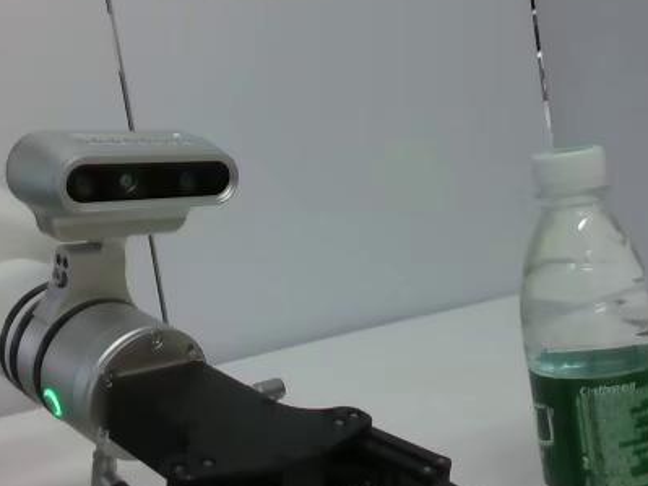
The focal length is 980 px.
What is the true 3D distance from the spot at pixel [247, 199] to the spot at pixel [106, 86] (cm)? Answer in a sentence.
A straight line from the spot at pixel [247, 199] to the spot at pixel [106, 86] would be 15.3 centimetres long.
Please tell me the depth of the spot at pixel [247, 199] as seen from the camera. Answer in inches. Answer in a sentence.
Looking through the camera, the spot at pixel [247, 199] is about 34.3 inches away.
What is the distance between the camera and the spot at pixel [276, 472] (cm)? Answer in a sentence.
Looking through the camera, the spot at pixel [276, 472] is about 32.9 centimetres away.
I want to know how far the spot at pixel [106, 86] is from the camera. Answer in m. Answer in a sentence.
The distance from the camera to the spot at pixel [106, 86] is 0.824 metres.
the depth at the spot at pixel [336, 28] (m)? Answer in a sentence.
The camera is separated from the spot at pixel [336, 28] by 0.873 metres.
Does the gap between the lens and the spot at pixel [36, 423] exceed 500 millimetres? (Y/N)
Y.
